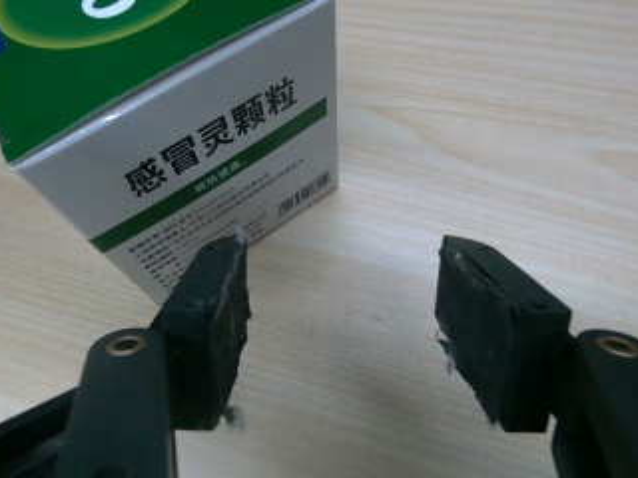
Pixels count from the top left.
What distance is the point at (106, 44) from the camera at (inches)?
approximately 3.5 inches
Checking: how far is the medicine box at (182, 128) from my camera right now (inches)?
approximately 3.7 inches
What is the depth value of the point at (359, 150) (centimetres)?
approximately 17.1 centimetres
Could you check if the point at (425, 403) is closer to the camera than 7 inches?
yes
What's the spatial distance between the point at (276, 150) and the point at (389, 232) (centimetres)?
approximately 5.4 centimetres
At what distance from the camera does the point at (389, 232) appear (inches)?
approximately 6.0 inches
